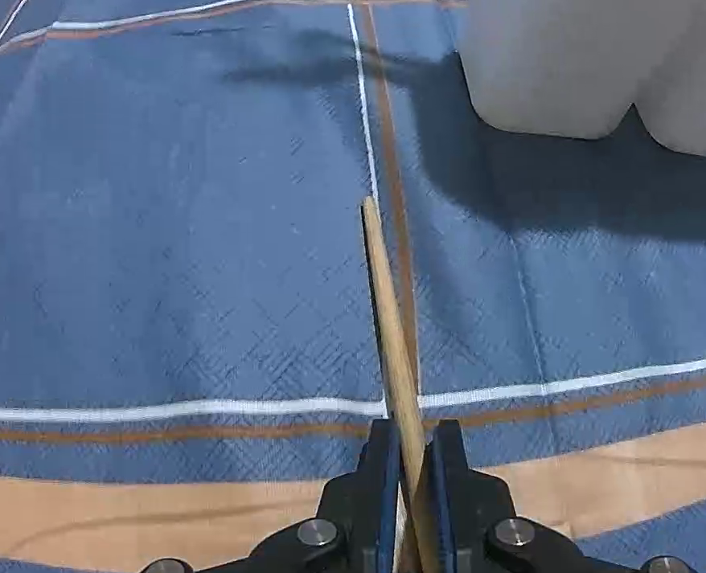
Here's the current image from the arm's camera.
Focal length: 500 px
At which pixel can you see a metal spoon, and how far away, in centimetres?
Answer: I don't see the metal spoon anywhere in the frame.
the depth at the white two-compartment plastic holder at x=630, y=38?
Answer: From the lens, the white two-compartment plastic holder at x=630, y=38 is about 12.9 cm away.
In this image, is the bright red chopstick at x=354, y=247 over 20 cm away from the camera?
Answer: I'd need a view that shows the bright red chopstick, and this one doesn't.
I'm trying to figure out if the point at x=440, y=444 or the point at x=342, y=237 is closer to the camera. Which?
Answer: Of the point at x=342, y=237 and the point at x=440, y=444, the one nearer the lens is the point at x=440, y=444.
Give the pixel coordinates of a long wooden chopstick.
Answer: x=394, y=351
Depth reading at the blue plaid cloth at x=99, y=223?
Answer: Seen from the camera, the blue plaid cloth at x=99, y=223 lies at a depth of 15.9 cm.
